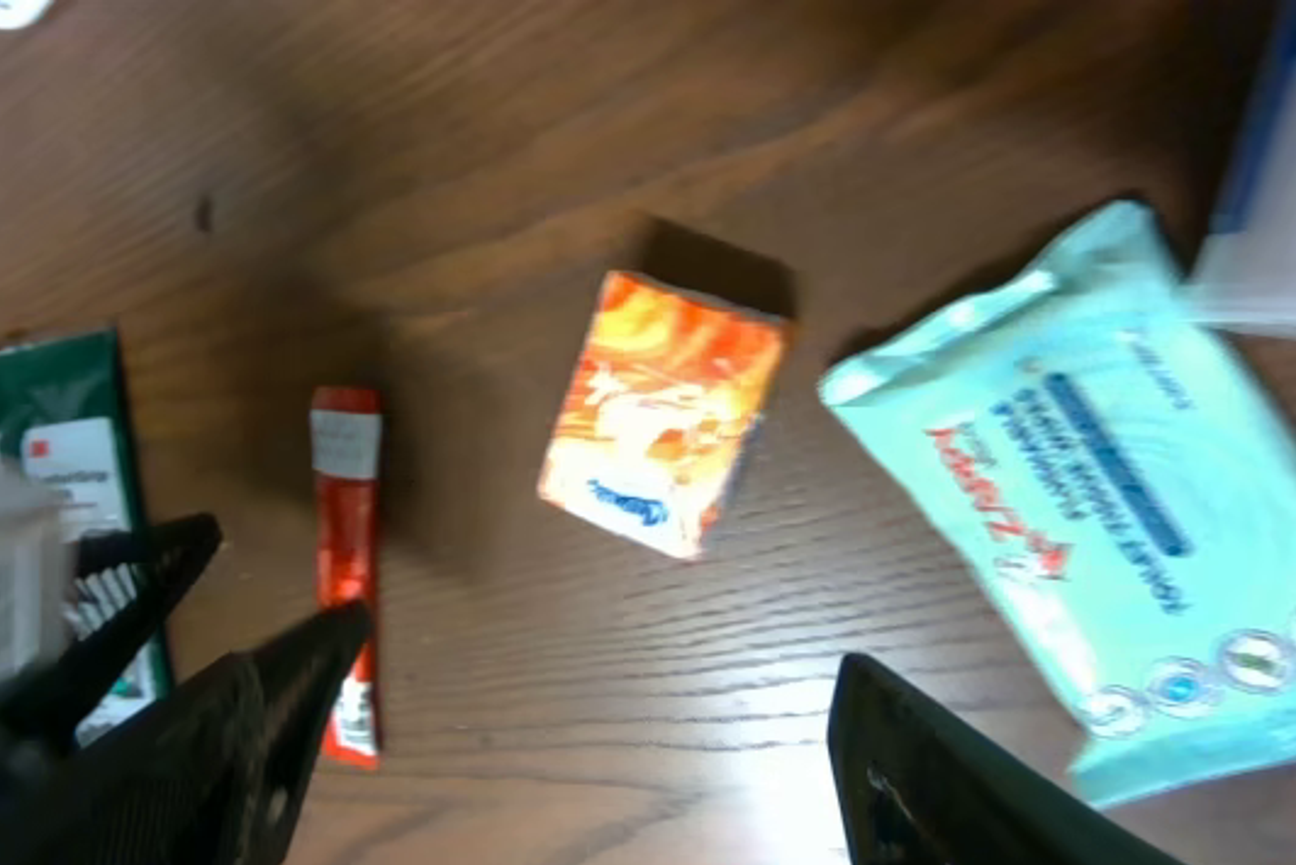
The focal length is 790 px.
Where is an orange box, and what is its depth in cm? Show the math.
Pixel: (661, 408)
Edges: (620, 534), (701, 294)
Size in pixels = sqrt((701 - 620)**2 + (534 - 294)**2) = 253 px
Actual size ~ 7.4 cm
Depth = focal length * actual size / size in pixels = 790 * 7.4 / 253 = 23.1 cm
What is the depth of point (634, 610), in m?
0.27
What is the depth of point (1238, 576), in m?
0.18
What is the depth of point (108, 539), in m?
0.26
